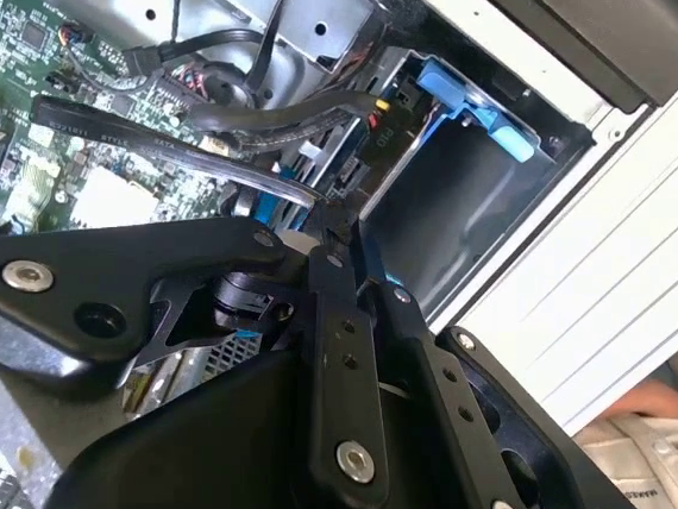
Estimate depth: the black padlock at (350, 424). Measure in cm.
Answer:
not in frame
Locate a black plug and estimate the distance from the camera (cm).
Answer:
(380, 137), 16 cm
